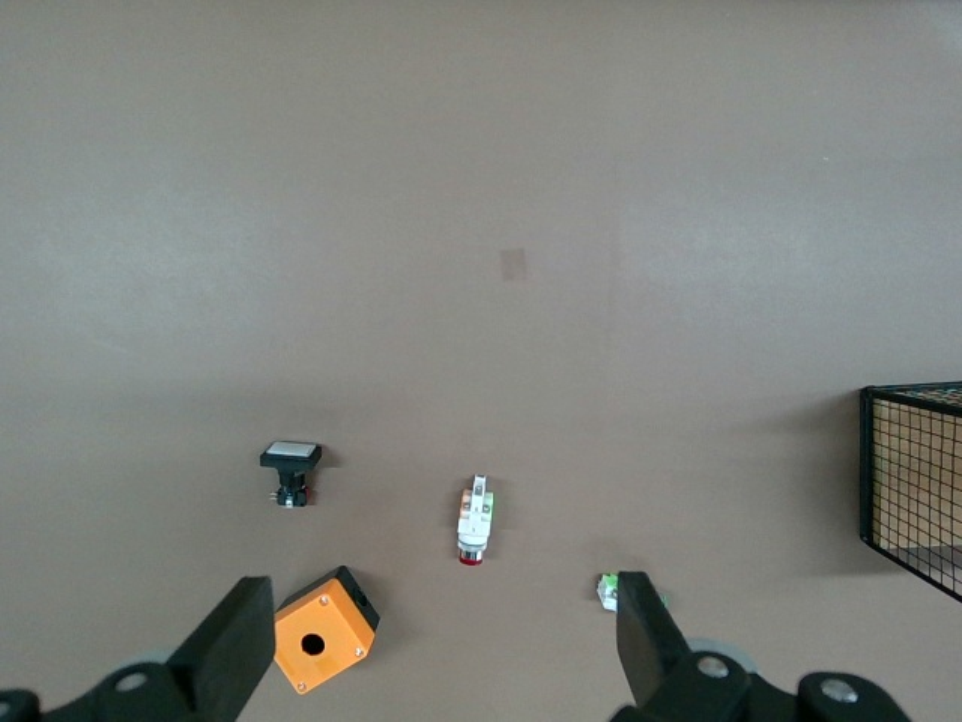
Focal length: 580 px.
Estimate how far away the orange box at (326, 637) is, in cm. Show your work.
Actual size: about 8.1 cm
Edge pixels: (299, 592), (345, 668)
Size in the image = sqrt((345 - 299)^2 + (668 - 592)^2) = 89 px
Depth = focal length * actual size / size in the image = 580 * 8.1 / 89 = 52.8 cm
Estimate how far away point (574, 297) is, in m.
0.559
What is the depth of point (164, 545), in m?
0.590
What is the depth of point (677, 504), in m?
0.579
